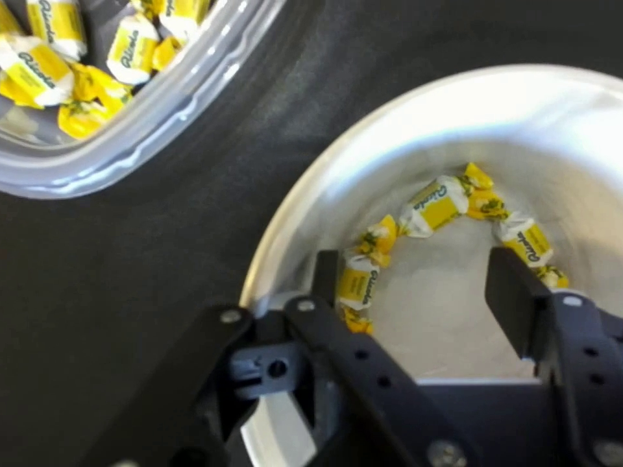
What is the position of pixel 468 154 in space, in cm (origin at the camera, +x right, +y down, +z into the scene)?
(5.7, -2.9, 17.1)

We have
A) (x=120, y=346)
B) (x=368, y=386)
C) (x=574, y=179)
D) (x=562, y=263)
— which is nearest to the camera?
(x=368, y=386)

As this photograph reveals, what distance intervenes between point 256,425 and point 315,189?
2.78 inches

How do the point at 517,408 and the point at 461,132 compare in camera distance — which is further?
the point at 461,132

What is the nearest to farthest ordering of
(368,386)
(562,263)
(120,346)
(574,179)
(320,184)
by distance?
1. (368,386)
2. (320,184)
3. (574,179)
4. (562,263)
5. (120,346)

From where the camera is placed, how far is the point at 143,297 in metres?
0.21

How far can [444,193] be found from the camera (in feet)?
0.59

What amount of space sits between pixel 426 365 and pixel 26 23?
0.694 ft

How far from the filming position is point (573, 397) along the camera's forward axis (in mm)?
79

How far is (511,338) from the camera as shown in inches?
5.96

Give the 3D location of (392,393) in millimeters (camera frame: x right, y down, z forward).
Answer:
(14, 28, 83)

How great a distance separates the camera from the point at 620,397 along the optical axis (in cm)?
7.9

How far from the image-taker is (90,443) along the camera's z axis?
220 millimetres

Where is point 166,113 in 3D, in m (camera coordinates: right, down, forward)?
(-0.044, -0.036, 0.146)

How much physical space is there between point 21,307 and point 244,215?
0.340 feet

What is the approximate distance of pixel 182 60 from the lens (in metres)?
0.15

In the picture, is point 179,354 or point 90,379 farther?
point 90,379

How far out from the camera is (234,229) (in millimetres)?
207

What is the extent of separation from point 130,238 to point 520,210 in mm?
163

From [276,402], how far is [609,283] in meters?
0.14

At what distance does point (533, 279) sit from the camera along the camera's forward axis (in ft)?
0.46

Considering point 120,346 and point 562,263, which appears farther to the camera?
point 120,346

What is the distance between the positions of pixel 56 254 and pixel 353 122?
0.452ft
